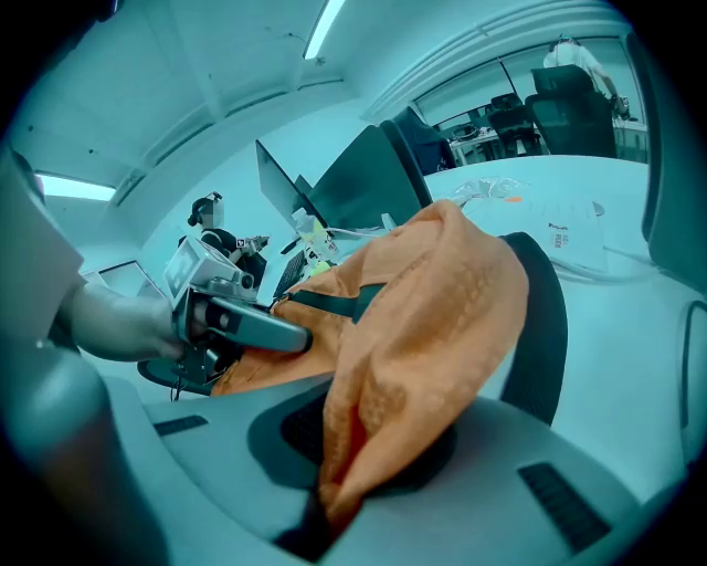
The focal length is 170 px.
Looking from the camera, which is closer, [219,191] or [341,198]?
[341,198]

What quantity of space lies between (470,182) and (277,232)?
2.54 m

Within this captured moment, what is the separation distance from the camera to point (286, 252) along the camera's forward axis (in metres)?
1.35

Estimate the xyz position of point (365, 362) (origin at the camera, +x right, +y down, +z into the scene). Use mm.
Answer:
(4, 38, 81)

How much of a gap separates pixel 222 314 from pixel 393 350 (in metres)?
0.16

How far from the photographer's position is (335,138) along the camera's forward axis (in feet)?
7.61

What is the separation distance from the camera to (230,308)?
0.437ft

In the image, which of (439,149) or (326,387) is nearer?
(326,387)

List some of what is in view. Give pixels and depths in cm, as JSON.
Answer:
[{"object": "backpack", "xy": [430, 321], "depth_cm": 7.7}]

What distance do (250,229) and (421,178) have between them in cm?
261.9

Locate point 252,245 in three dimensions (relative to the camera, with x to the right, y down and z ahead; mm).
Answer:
(-698, -273, 999)

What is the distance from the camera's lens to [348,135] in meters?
2.38

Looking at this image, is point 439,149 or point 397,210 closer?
point 397,210

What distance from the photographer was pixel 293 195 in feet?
1.67

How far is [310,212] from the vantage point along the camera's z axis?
51.0 centimetres

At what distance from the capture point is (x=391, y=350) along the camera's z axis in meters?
0.08

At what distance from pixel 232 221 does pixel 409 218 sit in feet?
8.91

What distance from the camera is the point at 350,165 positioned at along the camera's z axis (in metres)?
0.38
